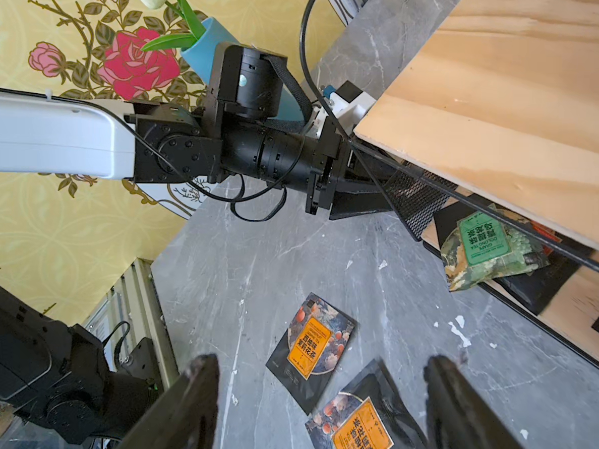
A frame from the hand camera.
sideways move needed to align with the green tea bag located at <486, 250>? I need it in mm. Count right as positive. 145
Distance the end effector must still advance to draw even with the green tea bag located at <486, 250>? I need it in mm. 174
